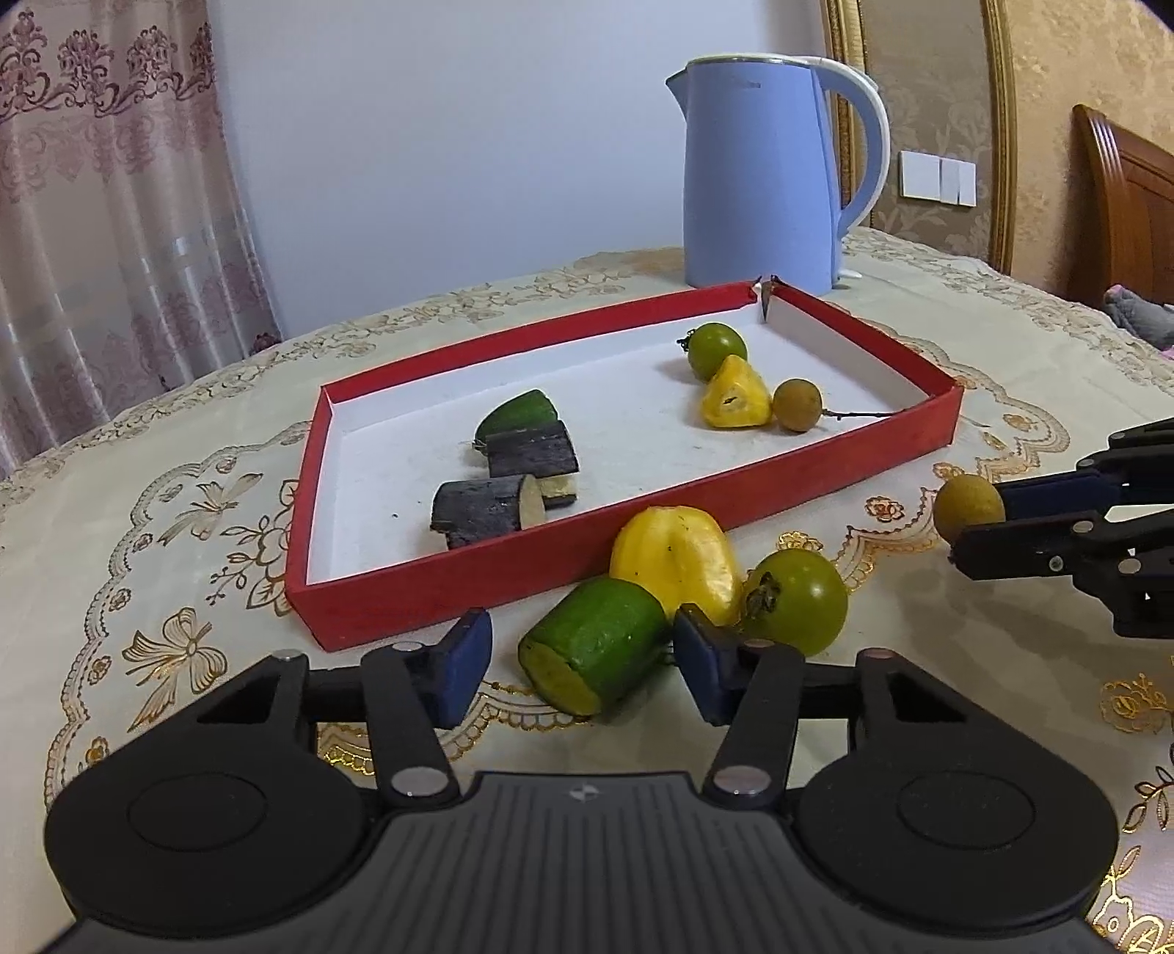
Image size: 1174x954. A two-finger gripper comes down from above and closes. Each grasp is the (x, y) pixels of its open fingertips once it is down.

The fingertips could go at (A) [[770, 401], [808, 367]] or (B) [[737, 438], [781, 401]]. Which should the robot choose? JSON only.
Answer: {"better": "B", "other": "finger_hits_object"}

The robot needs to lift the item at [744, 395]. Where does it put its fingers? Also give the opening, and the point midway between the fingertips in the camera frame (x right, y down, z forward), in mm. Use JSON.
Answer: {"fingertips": [[690, 414], [828, 420]], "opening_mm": 74, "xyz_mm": [92, -37, 275]}

